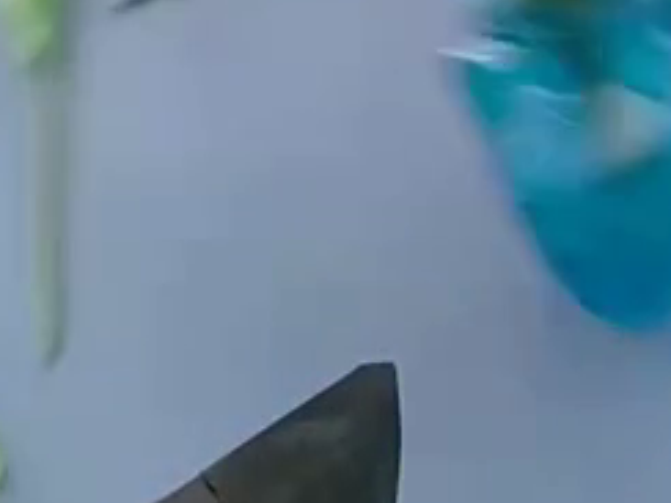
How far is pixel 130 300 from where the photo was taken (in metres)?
0.38

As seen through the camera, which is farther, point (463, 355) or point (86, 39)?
point (86, 39)

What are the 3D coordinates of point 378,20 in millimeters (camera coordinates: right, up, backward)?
(21, 107, -414)

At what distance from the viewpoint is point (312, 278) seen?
1.126 feet

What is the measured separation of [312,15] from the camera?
1.429ft

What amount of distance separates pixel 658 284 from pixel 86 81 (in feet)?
1.09

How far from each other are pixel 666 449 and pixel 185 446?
16.7 centimetres

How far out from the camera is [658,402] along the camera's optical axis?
256mm

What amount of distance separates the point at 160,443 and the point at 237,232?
0.09 metres

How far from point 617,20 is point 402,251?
153mm

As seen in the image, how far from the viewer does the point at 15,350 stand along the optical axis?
1.266ft

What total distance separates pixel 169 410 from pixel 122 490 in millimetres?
31

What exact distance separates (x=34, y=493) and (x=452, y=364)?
15.9cm

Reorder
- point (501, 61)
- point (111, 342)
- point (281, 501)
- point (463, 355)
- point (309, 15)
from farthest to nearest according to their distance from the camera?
1. point (309, 15)
2. point (111, 342)
3. point (463, 355)
4. point (501, 61)
5. point (281, 501)

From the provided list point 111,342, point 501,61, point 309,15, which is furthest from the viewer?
point 309,15

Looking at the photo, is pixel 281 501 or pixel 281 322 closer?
pixel 281 501

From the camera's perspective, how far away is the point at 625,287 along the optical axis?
9.47 inches

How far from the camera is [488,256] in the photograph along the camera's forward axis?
0.31 meters

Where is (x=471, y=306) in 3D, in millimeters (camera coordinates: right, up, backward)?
(48, -19, -305)

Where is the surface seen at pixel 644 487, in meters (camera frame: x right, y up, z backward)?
(0.089, -0.069, -0.244)

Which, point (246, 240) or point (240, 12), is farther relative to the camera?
point (240, 12)

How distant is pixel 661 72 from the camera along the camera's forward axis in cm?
19.6

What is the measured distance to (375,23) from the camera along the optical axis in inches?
16.29
